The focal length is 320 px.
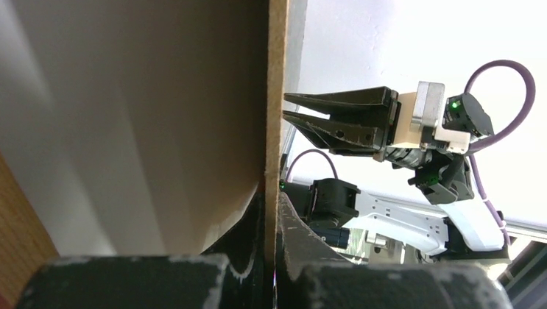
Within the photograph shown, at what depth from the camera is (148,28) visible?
0.133 metres

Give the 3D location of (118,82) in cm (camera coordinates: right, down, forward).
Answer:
(-5.9, -2.7, 12.0)

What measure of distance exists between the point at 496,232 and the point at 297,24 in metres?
0.479

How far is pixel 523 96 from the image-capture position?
0.698 meters

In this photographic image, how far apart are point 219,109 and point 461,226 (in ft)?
1.530

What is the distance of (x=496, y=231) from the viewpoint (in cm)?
50.8

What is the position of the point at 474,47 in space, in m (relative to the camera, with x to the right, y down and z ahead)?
(0.420, -0.224, 0.661)

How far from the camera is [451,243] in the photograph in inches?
22.91

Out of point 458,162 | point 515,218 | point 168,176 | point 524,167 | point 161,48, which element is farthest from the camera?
point 515,218

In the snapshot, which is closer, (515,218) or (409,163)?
(409,163)

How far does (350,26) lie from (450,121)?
0.409 m

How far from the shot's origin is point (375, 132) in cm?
33.3

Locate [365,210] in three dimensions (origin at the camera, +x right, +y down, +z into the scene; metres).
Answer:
(0.167, 0.102, 0.576)

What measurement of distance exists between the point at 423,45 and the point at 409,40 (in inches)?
1.26

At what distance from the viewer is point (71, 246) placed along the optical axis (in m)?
0.111

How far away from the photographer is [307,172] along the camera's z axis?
0.970 m

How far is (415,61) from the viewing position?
703 mm

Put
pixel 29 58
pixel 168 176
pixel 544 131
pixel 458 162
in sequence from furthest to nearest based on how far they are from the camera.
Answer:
pixel 544 131 > pixel 458 162 > pixel 168 176 > pixel 29 58

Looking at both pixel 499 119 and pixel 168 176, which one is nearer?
pixel 168 176

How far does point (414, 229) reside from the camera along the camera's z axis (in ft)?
1.888

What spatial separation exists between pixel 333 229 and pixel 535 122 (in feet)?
1.926

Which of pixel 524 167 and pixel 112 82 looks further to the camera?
pixel 524 167
